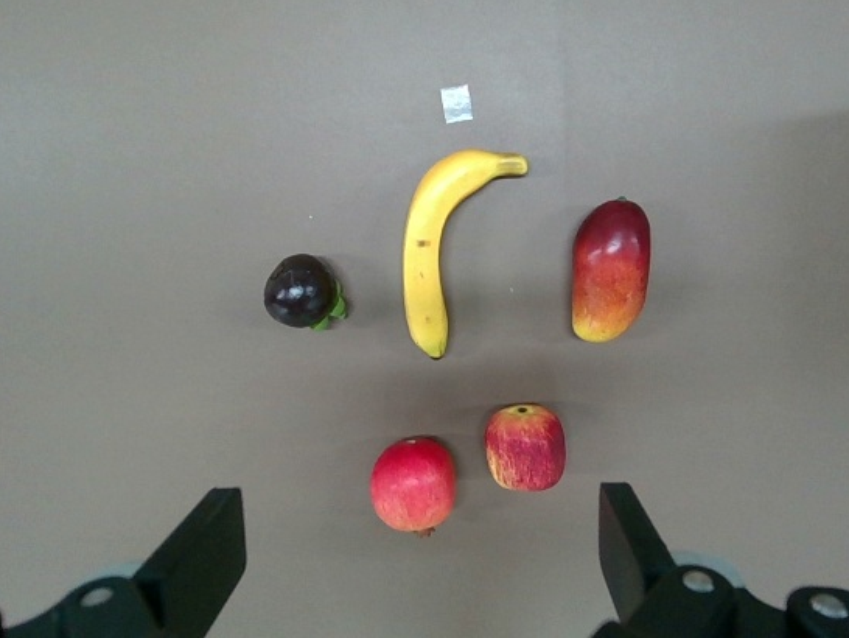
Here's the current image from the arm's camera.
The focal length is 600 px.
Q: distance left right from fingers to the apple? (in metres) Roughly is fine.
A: Right: 0.06 metres.
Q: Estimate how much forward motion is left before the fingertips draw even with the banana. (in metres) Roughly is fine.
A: 0.35 metres.
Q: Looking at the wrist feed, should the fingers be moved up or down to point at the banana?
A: Up.
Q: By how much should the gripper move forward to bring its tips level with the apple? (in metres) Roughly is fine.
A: 0.33 metres.
